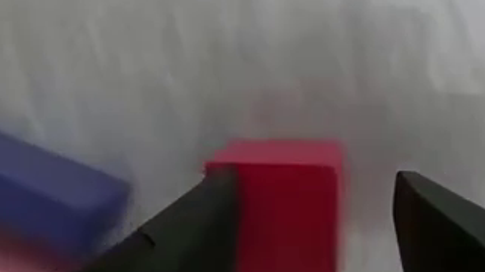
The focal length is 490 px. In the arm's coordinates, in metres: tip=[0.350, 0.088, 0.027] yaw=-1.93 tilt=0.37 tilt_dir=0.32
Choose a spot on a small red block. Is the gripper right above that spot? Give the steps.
Small red block: pixel (290, 170)
Going straight down, the gripper lands at: (322, 190)
Offset right in the image ≈ -0.006 m
Offset up in the image ≈ 0.006 m
Image right, in the arm's axes = (cos(yaw), sin(yaw)) = (cos(-1.93), sin(-1.93)) = (-0.352, -0.936)
Image up, in the arm's axes = (-sin(yaw), cos(yaw)) = (0.936, -0.352)
Move = offset right · image right + offset up · image up = -0.006 · (-0.352, -0.936) + 0.006 · (0.936, -0.352) = (0.008, 0.004) m
New position = tip + move = (0.350, 0.088) + (0.008, 0.004) = (0.358, 0.092) m
Length of the move = √(0.008² + 0.004²) = 0.009 m
Lined up (within 0.02 m)? 0.009 < 0.02, so yes
